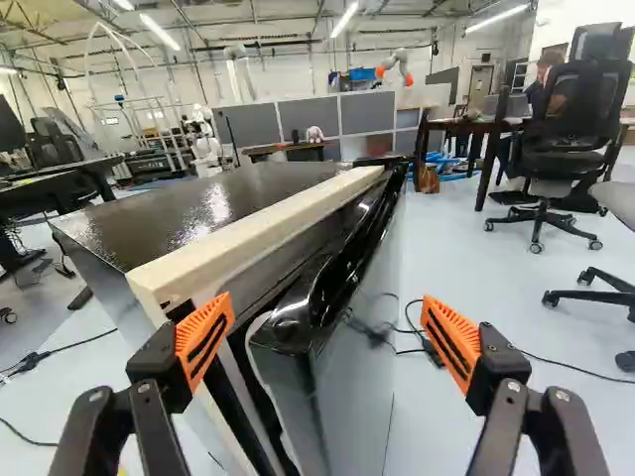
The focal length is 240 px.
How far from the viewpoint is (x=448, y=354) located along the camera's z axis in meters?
0.139

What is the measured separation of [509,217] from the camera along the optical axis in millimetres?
1903

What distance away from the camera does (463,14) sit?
19.407ft

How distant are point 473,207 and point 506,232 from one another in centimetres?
58.6

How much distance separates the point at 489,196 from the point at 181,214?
3000 millimetres

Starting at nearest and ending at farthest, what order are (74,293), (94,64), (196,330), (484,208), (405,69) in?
1. (196,330)
2. (74,293)
3. (484,208)
4. (405,69)
5. (94,64)

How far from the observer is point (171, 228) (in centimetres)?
25.9

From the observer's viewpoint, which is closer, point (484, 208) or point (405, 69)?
point (484, 208)

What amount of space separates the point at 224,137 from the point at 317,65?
15.728 feet

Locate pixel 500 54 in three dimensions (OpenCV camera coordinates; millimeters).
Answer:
(4478, -4993, 5943)

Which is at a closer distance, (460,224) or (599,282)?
(599,282)

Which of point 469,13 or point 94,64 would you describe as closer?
point 94,64

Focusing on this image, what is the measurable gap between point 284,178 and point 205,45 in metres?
7.138

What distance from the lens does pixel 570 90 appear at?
1.262m

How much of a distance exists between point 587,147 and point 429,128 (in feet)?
5.514

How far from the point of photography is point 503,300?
1222mm

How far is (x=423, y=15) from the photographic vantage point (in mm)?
5996

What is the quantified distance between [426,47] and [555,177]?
272.43 inches

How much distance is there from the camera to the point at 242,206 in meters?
0.303

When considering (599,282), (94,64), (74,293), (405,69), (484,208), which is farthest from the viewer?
(94,64)

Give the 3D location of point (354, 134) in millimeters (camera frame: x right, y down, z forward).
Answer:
(415, -1689, 3537)

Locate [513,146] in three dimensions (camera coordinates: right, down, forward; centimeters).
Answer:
(127.9, -69.5, 160.6)

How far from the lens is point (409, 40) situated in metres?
6.221
